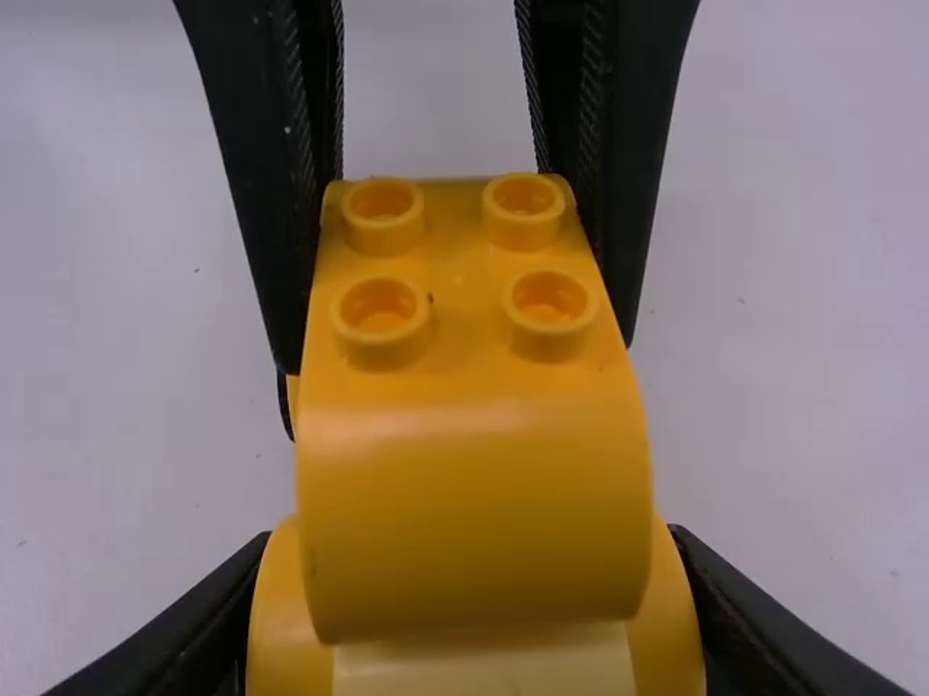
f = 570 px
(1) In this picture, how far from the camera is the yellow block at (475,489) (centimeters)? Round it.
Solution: The yellow block at (475,489) sits about 5 cm away.
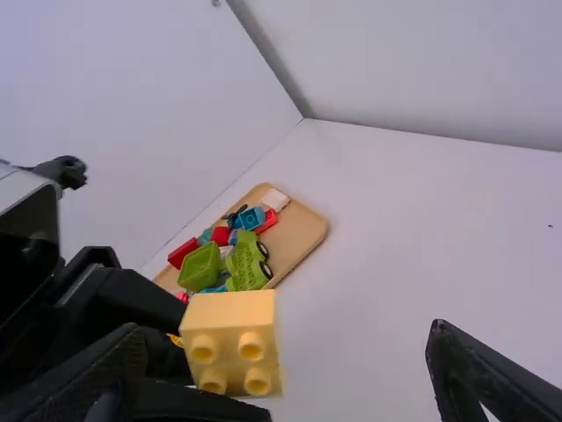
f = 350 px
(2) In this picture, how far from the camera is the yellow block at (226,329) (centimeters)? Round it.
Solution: The yellow block at (226,329) sits about 11 cm away.
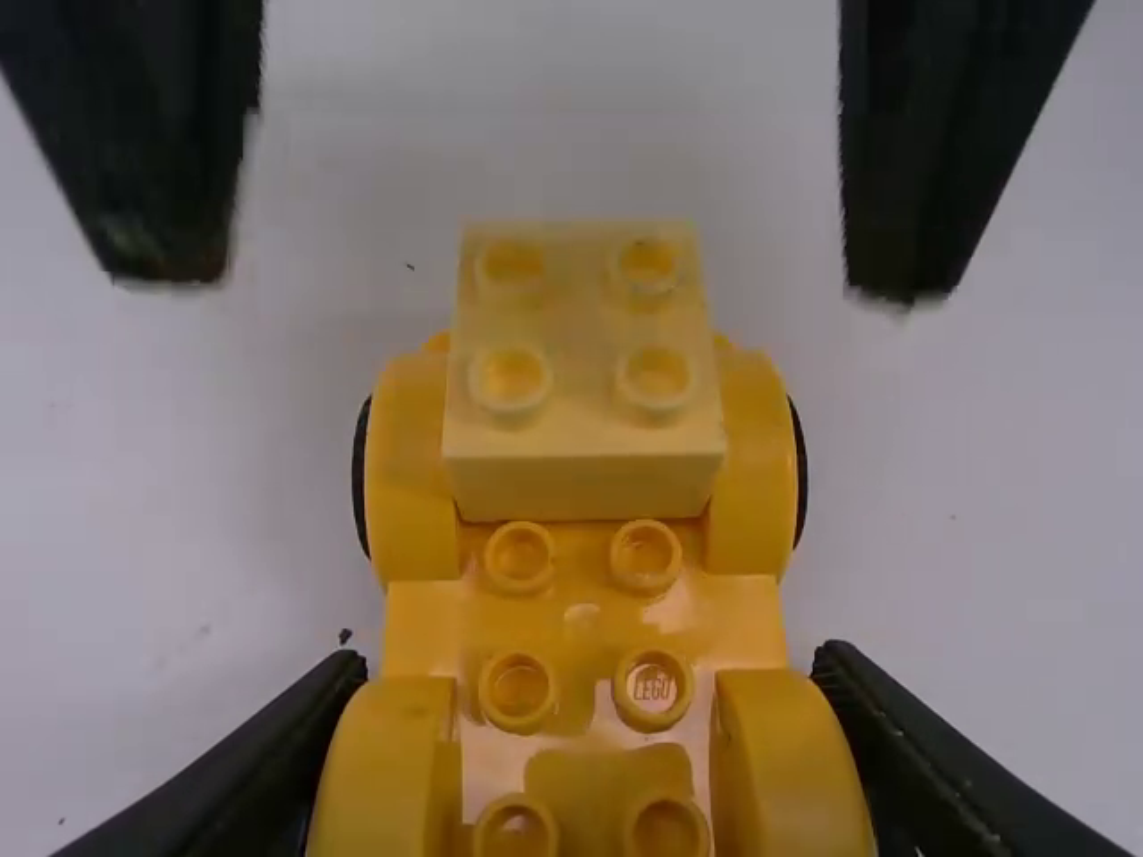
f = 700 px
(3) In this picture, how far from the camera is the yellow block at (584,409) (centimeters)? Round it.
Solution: The yellow block at (584,409) sits about 8 cm away.
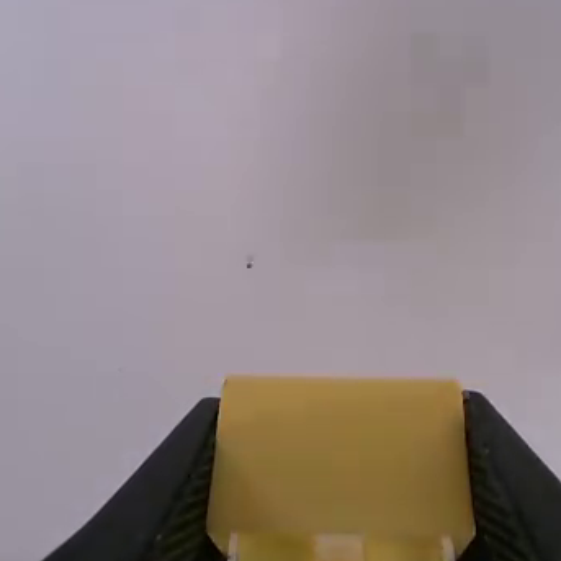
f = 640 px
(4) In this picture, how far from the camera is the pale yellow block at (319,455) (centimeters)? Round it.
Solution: The pale yellow block at (319,455) sits about 8 cm away.
